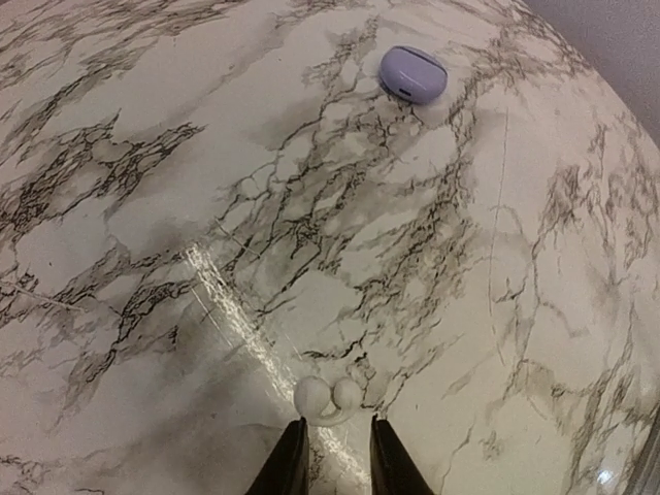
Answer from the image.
the lilac case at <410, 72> vertical misalignment, end effector frame:
up 4.4 inches
lateral correction for the lilac case:
right
end effector advance needed to reach the lilac case:
7.0 inches
the small whitish earbud at <312, 391> approach-axis distance ahead of gripper:
1.7 inches
gripper lateral delta to the small whitish earbud at <312, 391>:
left 0.4 inches
